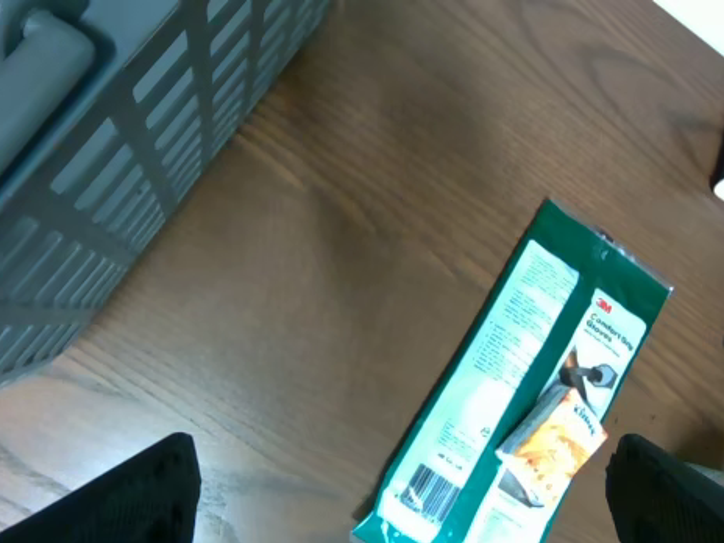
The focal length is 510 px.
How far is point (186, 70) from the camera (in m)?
0.172
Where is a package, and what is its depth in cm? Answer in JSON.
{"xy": [534, 390], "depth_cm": 39.2}
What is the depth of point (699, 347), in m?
0.460
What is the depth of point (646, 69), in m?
0.480
